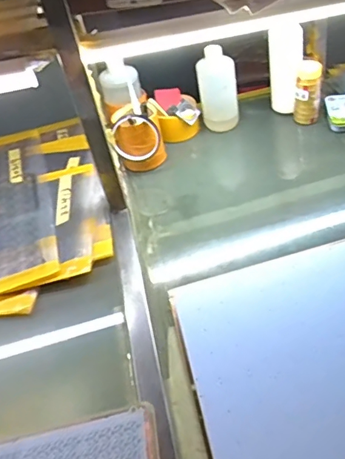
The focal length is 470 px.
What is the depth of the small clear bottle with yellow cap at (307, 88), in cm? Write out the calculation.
Endpoints: (310, 58), (305, 125)
Real size ≈ 13.2 cm
Size in pixels = √((310 − 305)² + (125 − 58)²) = 67 px
Distance = focal length × real size ÷ size in pixels = 470 × 13.2 ÷ 67 = 92.6 cm
